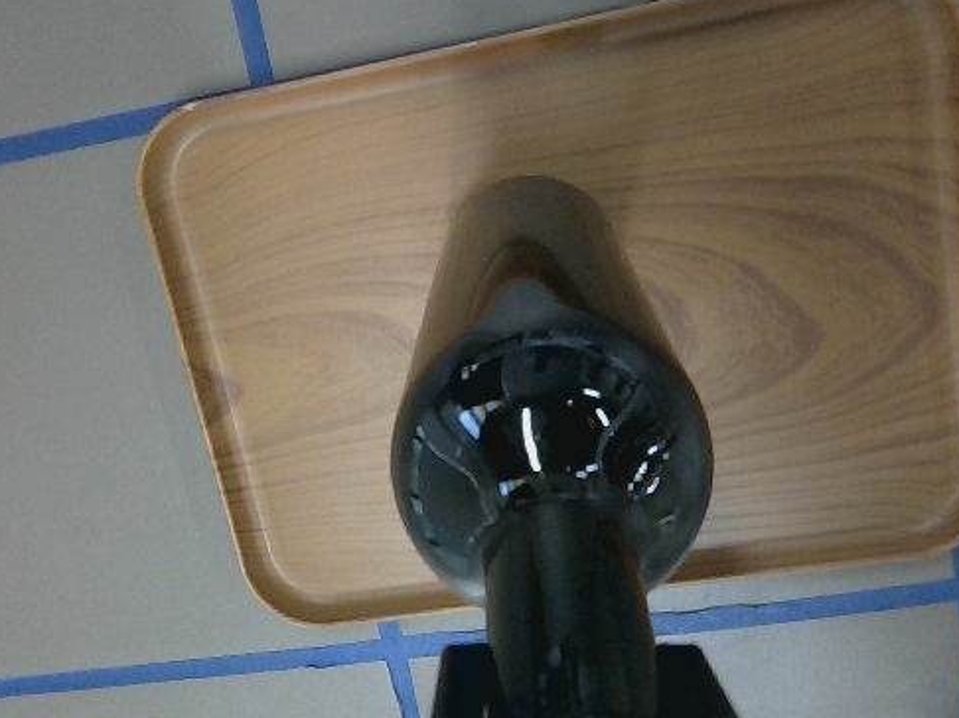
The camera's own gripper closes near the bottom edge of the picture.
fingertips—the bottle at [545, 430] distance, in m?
0.050 m

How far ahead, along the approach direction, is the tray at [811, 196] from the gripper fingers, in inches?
7.4 in

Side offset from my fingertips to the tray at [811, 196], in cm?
Right by 10.3 cm

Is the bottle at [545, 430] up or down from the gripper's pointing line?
Up

